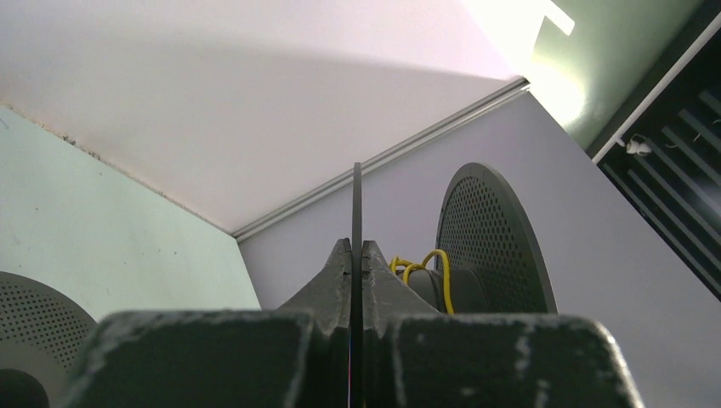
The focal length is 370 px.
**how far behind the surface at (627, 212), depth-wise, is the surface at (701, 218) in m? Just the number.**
1.168

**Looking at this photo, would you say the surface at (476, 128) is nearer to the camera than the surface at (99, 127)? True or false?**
False

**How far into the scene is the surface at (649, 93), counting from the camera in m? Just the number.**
1.800

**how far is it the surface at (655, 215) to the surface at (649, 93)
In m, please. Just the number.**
0.909

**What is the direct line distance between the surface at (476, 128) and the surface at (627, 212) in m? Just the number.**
0.429

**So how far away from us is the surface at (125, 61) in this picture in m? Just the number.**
0.498

